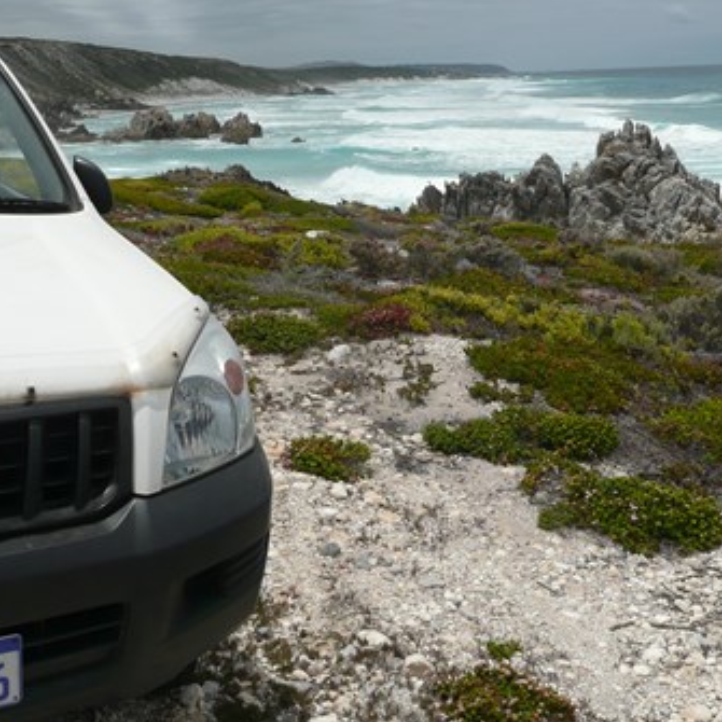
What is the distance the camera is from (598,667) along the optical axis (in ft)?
15.0

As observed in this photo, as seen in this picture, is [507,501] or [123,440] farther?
[507,501]

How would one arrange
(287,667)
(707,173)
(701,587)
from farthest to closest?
(707,173), (701,587), (287,667)

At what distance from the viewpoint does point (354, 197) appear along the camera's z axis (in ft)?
166

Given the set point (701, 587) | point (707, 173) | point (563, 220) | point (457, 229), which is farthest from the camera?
point (707, 173)

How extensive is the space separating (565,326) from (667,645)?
6074mm

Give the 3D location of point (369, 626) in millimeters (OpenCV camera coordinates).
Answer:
(46, 1327, 4752)

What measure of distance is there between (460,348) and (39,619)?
274 inches

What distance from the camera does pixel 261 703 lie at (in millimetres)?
4086

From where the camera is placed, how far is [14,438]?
273 centimetres

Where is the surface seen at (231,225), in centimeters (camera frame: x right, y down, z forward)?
(-297, -313, 2119)

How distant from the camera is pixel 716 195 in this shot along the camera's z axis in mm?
38290

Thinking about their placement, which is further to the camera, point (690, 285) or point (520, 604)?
point (690, 285)

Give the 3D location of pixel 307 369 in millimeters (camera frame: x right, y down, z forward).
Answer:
(-505, 76, 8768)

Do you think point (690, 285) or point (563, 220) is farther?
point (563, 220)

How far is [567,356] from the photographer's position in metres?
8.97

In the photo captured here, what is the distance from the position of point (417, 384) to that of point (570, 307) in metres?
4.89

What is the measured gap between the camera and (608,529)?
5.93 m

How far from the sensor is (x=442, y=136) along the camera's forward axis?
246 ft

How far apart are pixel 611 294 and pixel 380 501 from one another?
10.4m

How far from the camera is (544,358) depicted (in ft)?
28.5

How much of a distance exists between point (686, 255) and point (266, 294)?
14.8m

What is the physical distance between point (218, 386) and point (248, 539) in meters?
0.54
